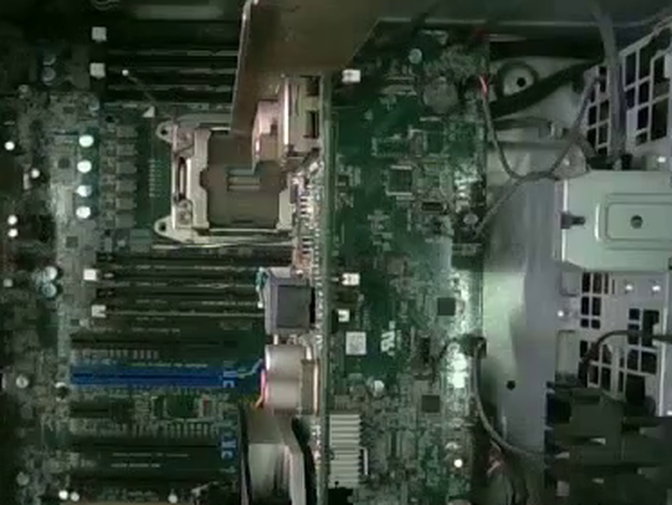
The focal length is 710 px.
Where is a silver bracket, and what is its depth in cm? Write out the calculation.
Location: (627, 220)
Opposite edges: (648, 172), (648, 271)
Size in the image = 271 - 172 = 99 px
True size ~ 4.8 cm
Distance = focal length * true size / size in the image = 710 * 4.8 / 99 = 34.4 cm
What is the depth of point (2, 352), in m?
0.418
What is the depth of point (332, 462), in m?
0.417
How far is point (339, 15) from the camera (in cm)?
11.7
